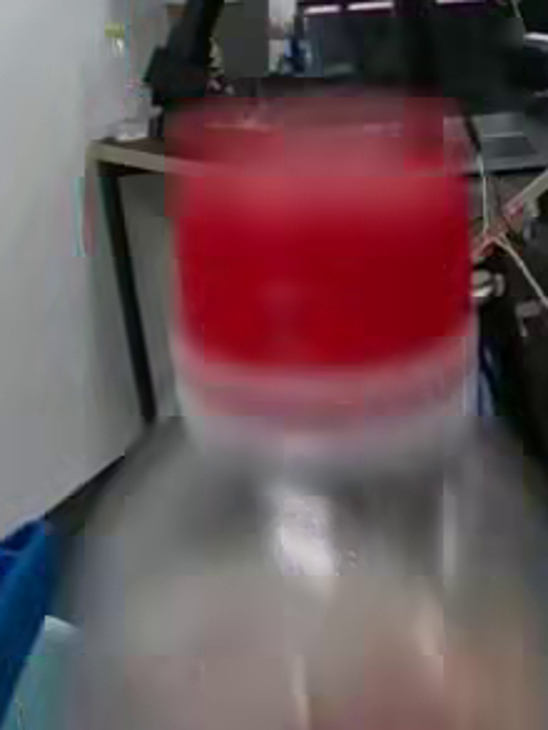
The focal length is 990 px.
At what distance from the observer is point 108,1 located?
1.69 metres

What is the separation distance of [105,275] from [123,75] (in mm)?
378

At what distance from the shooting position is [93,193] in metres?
1.79

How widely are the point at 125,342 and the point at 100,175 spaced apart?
0.36 metres

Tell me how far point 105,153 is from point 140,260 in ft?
0.88

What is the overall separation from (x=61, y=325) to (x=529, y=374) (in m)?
1.23

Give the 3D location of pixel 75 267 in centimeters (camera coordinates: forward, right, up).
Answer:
(180.9, -36.3, 18.2)

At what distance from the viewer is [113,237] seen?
6.073 feet

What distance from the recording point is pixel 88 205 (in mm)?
1794

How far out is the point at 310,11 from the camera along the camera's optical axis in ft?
5.36

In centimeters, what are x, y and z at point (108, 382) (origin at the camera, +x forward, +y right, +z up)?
(197.6, -32.8, -3.0)

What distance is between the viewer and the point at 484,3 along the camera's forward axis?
1601 millimetres

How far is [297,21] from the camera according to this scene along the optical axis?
1.73 m

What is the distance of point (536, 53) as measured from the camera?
1.74m

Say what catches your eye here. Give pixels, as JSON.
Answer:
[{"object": "bottle", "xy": [340, 658]}]
